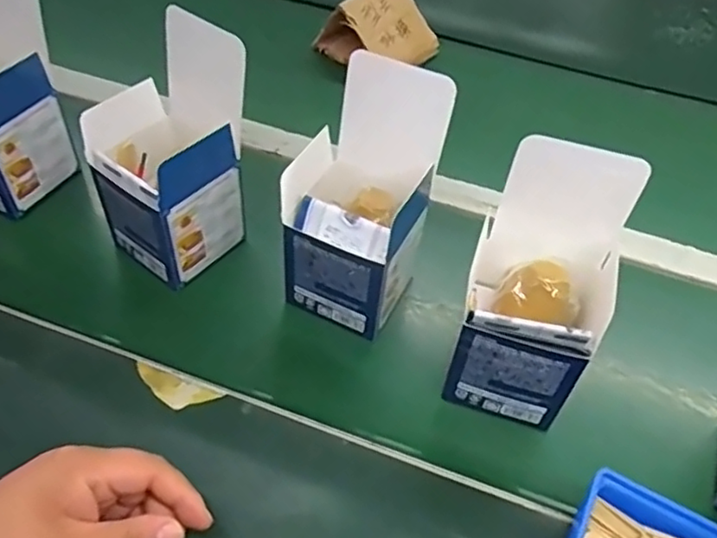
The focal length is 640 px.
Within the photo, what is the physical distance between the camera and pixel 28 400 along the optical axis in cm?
47.4

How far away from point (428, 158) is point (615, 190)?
130 millimetres

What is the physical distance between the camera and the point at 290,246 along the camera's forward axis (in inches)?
18.52

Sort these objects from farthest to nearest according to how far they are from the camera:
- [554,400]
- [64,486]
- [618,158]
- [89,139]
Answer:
[89,139]
[554,400]
[618,158]
[64,486]

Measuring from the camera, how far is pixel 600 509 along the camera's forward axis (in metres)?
0.394

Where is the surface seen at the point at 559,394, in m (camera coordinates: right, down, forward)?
(0.135, 0.085, 0.431)

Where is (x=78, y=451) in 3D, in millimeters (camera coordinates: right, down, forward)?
(-156, 101, 357)

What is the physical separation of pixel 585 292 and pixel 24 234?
21.98 inches

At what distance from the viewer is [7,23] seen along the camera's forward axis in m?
0.532

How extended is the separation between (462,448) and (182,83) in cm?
35.9

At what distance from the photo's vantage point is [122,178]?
1.561 ft

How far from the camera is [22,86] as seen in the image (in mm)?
515

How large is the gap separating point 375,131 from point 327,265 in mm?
106

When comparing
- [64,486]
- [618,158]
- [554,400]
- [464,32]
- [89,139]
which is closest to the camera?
[64,486]

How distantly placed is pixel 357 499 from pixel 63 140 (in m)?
0.409

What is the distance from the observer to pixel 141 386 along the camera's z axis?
463 mm

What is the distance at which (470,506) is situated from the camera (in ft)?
1.383

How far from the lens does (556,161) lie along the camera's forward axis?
394mm

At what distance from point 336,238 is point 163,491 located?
0.203 m

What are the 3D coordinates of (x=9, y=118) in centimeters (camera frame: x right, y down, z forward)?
(-28.9, -12.4, 53.1)

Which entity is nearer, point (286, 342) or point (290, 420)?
point (290, 420)
